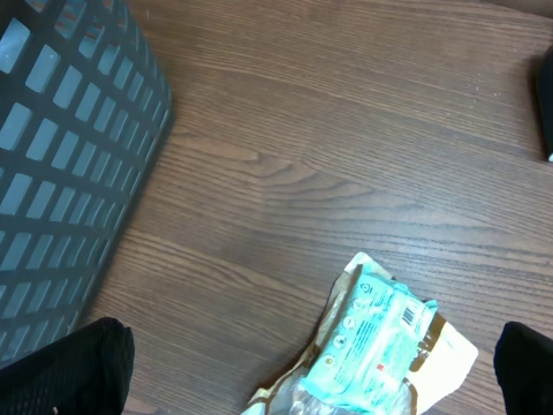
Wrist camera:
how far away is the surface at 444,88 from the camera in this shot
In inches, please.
16.0 in
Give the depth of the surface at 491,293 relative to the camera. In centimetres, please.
36.7 cm
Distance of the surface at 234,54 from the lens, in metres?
0.446 m
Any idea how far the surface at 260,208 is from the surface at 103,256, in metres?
0.163 m
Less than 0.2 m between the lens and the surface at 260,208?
no
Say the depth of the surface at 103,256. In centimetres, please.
37.8 cm
